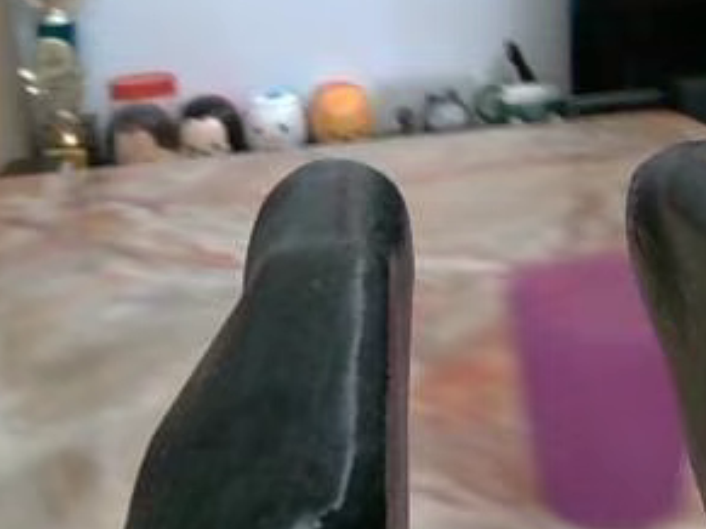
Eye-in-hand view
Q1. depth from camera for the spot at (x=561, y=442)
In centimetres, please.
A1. The depth is 31.2 centimetres.

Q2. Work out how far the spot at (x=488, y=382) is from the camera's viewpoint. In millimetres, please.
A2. 432 millimetres, roughly.

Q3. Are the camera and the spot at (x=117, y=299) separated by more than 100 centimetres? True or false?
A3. False

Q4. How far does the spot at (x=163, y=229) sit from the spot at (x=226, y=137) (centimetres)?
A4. Roughly 76.5 centimetres in a straight line.

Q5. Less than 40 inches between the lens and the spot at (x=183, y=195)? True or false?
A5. True

